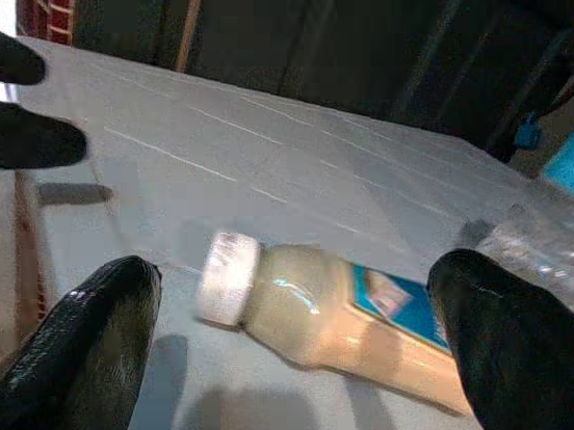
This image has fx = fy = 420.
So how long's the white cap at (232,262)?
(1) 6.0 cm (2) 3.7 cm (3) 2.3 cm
(2) 3.7 cm
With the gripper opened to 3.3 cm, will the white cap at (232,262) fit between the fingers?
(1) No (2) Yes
(2) Yes
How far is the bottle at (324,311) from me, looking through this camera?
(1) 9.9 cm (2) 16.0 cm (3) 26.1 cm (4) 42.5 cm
(2) 16.0 cm
